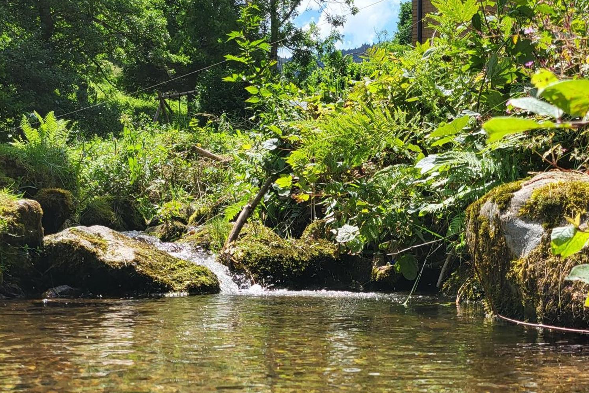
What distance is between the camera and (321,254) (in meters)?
6.46

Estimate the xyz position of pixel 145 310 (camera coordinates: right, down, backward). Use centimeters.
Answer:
(-108, 83, -445)

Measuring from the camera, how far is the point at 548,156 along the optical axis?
4031mm

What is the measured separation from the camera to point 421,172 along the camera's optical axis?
3730 mm

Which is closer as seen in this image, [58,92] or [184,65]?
[58,92]

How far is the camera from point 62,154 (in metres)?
9.70

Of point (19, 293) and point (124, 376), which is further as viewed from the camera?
point (19, 293)

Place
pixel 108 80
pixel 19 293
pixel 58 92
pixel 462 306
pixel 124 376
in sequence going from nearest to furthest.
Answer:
pixel 124 376 < pixel 462 306 < pixel 19 293 < pixel 58 92 < pixel 108 80

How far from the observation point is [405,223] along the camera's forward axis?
477 centimetres

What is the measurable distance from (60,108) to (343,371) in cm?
1898

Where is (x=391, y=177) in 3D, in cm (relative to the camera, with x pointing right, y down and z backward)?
(74, -15, -464)

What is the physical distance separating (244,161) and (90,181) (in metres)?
3.33

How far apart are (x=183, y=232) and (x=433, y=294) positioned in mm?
4202

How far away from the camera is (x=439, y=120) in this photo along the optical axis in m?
4.90

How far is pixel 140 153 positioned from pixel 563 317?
27.4 ft

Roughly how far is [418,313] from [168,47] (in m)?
26.5

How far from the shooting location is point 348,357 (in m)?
2.62

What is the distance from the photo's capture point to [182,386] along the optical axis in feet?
6.88

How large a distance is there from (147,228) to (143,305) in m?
4.67

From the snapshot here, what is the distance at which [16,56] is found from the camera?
59.7ft

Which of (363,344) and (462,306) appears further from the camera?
(462,306)

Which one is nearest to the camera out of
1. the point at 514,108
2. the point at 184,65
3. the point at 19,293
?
the point at 514,108

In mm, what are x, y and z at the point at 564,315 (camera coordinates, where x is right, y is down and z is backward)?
(1405, 616, -3090)
